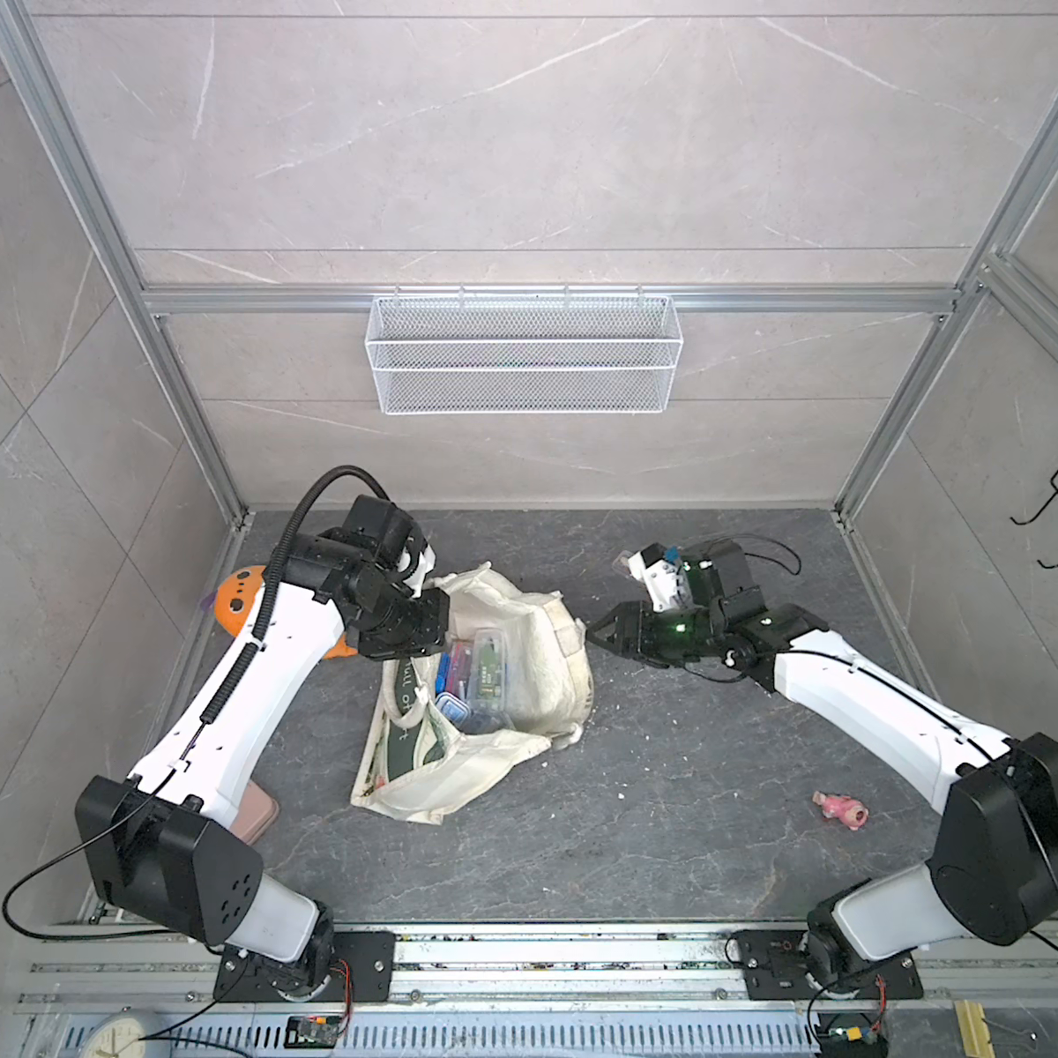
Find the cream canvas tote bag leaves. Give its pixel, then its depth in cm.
(420, 765), 72.2 cm
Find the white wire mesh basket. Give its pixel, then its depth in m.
(564, 363), 0.955 m
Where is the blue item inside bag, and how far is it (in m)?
(456, 681), 0.924 m
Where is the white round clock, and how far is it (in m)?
(115, 1037), 0.676 m
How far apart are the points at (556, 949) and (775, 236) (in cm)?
97.3
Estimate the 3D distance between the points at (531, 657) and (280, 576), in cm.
43.7
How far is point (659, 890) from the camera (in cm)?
81.1
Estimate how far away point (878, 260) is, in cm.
91.2
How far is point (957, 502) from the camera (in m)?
1.001
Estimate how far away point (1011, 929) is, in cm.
43.2
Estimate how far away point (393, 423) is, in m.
1.133
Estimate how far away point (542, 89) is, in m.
0.742
